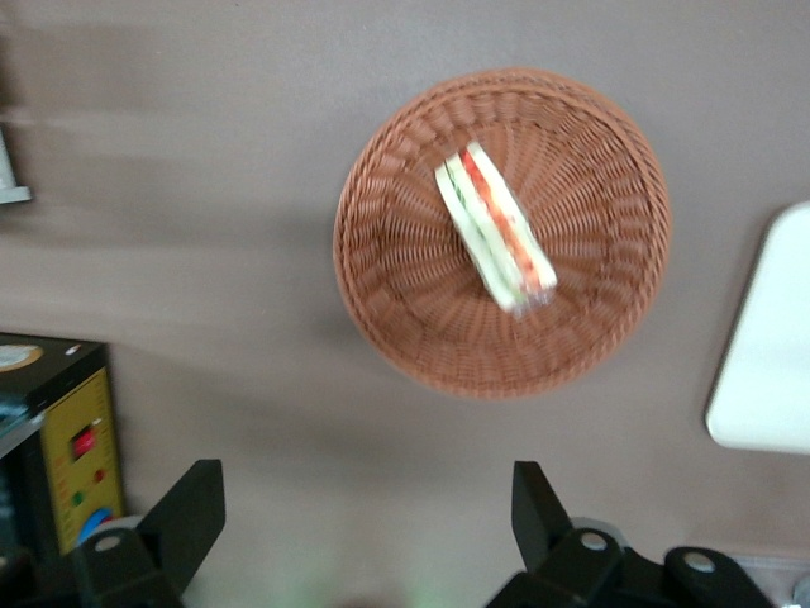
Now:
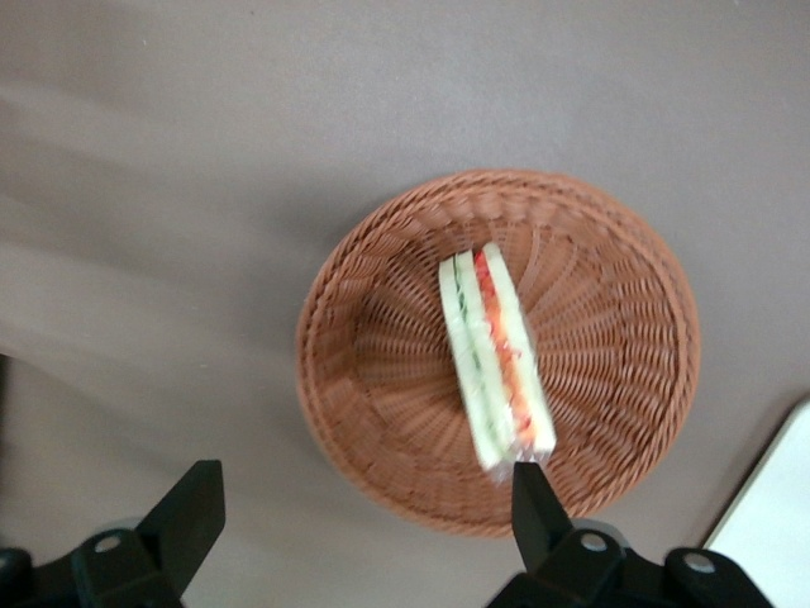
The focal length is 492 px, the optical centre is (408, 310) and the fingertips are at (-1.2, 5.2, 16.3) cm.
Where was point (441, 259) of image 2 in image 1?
[435, 168]
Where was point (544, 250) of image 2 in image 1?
[518, 139]
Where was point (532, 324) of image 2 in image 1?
[523, 204]
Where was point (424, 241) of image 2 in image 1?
[418, 157]
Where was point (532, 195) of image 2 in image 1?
[494, 90]
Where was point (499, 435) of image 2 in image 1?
[510, 279]
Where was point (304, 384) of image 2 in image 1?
[349, 296]
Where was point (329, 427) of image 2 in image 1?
[377, 329]
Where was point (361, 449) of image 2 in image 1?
[408, 345]
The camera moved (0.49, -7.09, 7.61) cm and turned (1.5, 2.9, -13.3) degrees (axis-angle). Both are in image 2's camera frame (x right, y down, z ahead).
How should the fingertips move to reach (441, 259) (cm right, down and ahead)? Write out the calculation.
Same point in image 1: (435, 168)
Lens distortion: small
Corrected for the turn = (435, 168) rotated by (-1.5, -2.9, 13.3) degrees = (440, 189)
Disparity in y = 189 − 259 = -70 px
Pixels from centre = 189 − 310 = -121 px
Depth = (focal length × move down − pixels from centre × move ahead) ÷ disparity = (492 × (-7.09) − (-121) × 7.61) ÷ (-70) = (-3488.28 − (-920.81)) ÷ (-70) = -2567.47 ÷ (-70) = 36.7 cm
Right of the camera = (x − centre x) × depth ÷ focal length = (441 − 408) × 36.7 ÷ 492 = 2.5 cm
Down from the camera = (y − centre y) × depth ÷ focal length = (259 − 310) × 36.7 ÷ 492 = -3.8 cm
Offset = (right, down, depth) − fingertips = (2.5, -3.8, 36.7) − (-1.2, 5.2, 16.3) = (3.7, -9.0, 20.4) cm
Between the fingers? no
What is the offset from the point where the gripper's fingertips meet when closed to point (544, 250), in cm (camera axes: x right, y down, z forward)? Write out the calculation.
Same point in image 1: (518, 139)
Lens distortion: small
Corrected for the turn = (518, 139) rotated by (-1.5, -2.9, 13.3) degrees = (526, 181)
Disparity in y = 181 − 250 = -69 px
Pixels from centre = 181 − 310 = -129 px
Depth = (focal length × move down − pixels from centre × move ahead) ÷ disparity = (492 × (-7.09) − (-129) × 7.61) ÷ (-69) = (-3488.28 − (-981.69)) ÷ (-69) = -2506.59 ÷ (-69) = 36.3 cm
Right of the camera = (x − centre x) × depth ÷ focal length = (544 − 408) × 36.3 ÷ 492 = 10.0 cm
Down from the camera = (y − centre y) × depth ÷ focal length = (250 − 310) × 36.3 ÷ 492 = -4.4 cm
Offset = (right, down, depth) − fingertips = (10.0, -4.4, 36.3) − (-1.2, 5.2, 16.3) = (11.2, -9.6, 20.0) cm
Between the fingers? no
